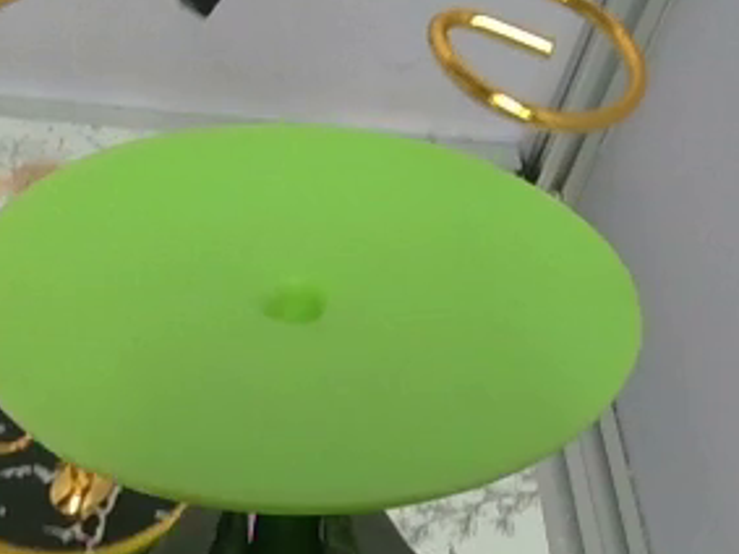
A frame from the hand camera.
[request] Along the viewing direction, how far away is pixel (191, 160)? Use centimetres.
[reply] approximately 12.8cm
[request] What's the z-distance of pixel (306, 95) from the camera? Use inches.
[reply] approximately 25.7in
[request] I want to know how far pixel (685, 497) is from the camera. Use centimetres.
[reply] approximately 51.8cm
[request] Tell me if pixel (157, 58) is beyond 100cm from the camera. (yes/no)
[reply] no
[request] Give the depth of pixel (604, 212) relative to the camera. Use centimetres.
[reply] approximately 64.6cm
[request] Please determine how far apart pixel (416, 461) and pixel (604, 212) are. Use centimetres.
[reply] approximately 57.5cm
